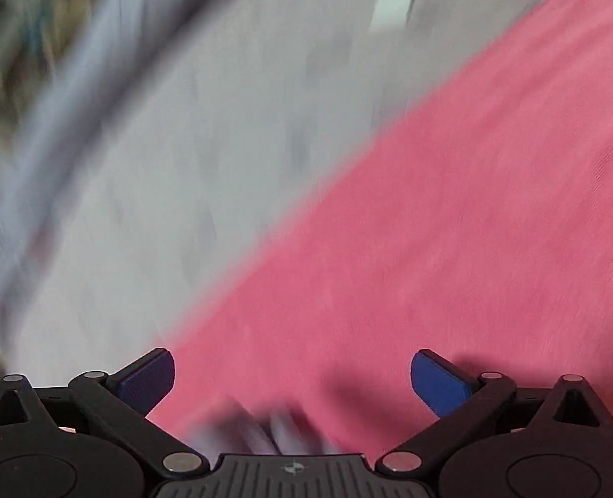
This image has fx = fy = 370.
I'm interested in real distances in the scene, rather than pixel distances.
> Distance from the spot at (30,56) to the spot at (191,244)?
~263.7 cm
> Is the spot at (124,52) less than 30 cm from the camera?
no
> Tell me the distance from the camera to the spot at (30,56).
~178.1 cm
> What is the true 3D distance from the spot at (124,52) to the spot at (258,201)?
~50.4 cm
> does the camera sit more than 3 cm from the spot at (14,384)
yes
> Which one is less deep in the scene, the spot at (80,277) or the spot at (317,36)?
the spot at (317,36)
